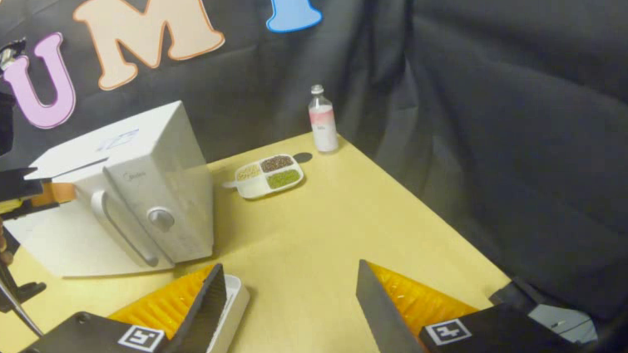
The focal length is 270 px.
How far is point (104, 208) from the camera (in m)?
0.302
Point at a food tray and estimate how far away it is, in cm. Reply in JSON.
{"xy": [269, 175], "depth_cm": 63.8}
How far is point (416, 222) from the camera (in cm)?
40.0
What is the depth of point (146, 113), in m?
0.534
